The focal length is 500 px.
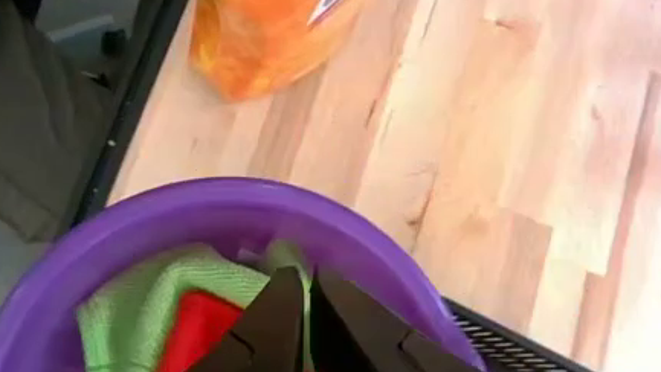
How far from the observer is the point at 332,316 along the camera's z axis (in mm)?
85

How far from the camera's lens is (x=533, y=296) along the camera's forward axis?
338 millimetres

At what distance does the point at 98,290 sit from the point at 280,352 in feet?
0.395

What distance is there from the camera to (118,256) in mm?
161

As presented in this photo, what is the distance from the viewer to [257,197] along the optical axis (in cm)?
16.8

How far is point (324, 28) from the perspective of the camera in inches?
10.22

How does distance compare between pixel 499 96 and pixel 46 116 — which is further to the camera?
pixel 46 116

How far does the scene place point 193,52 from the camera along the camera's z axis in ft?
0.936

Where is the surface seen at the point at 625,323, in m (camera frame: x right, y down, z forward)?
(0.195, 0.093, 0.352)

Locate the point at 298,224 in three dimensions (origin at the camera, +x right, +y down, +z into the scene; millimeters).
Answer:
(-12, 14, 176)

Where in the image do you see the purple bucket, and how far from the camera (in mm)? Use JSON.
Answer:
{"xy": [74, 276], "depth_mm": 152}

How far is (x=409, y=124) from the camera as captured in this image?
33.6 centimetres

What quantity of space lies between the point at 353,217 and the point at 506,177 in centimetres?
20.1

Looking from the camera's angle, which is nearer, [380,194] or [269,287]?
[269,287]

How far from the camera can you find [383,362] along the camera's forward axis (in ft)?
0.214

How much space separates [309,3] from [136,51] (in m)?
0.140

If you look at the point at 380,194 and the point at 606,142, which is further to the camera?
the point at 606,142

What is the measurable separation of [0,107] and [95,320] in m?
0.417
